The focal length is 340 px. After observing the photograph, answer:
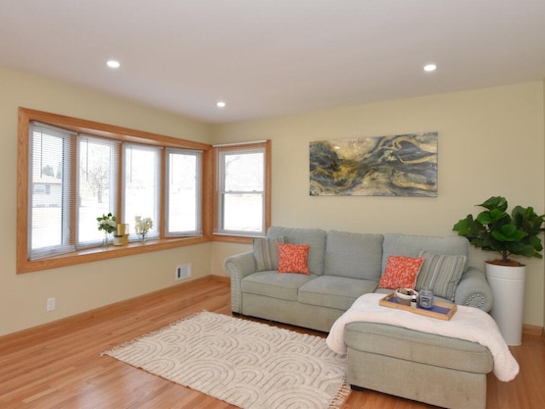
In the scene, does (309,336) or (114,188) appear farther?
(114,188)

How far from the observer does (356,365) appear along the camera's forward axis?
2.38 meters

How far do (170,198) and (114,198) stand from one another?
0.84m

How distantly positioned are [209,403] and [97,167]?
3164 mm

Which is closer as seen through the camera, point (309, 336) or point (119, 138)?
point (309, 336)

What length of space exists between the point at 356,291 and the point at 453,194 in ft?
5.25

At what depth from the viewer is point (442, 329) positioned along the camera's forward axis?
2199 mm

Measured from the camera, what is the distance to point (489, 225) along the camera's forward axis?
3223 mm

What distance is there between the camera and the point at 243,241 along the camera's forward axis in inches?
202

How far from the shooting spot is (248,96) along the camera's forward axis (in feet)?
13.0

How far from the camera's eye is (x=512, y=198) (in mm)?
3505

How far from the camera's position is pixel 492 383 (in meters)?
2.55

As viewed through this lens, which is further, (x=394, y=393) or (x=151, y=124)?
(x=151, y=124)

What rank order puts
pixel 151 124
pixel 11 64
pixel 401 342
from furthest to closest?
1. pixel 151 124
2. pixel 11 64
3. pixel 401 342

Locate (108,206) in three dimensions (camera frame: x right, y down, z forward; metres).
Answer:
(-2.12, 0.03, 4.33)

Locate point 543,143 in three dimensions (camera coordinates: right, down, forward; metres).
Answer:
(2.67, -0.60, 3.39)

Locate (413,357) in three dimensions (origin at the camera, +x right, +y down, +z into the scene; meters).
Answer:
(0.92, 1.00, 2.22)

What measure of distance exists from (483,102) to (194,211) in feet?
13.3

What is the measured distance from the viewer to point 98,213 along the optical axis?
4.19 metres

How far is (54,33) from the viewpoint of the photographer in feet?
7.92

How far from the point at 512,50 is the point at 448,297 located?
6.92 ft

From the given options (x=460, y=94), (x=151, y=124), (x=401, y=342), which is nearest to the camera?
(x=401, y=342)

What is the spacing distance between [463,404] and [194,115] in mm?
4383
